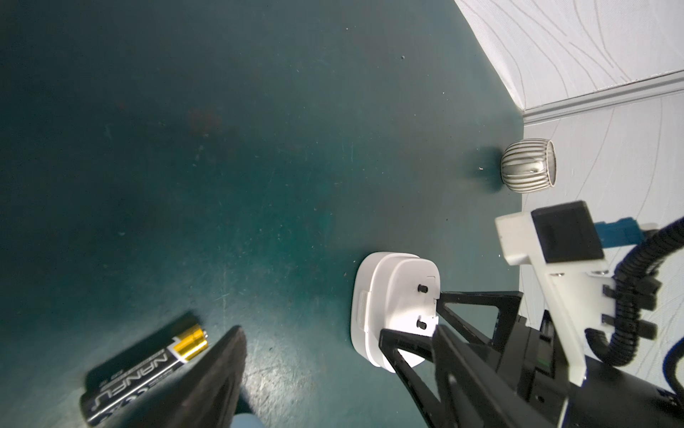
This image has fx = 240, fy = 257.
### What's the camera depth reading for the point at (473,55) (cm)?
roughly 40.8cm

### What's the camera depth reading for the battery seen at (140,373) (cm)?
roughly 11.1cm

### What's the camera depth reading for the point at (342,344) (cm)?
roughly 20.4cm

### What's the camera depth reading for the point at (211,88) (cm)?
roughly 13.8cm

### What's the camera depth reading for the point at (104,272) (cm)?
roughly 10.9cm

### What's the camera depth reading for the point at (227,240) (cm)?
roughly 14.4cm

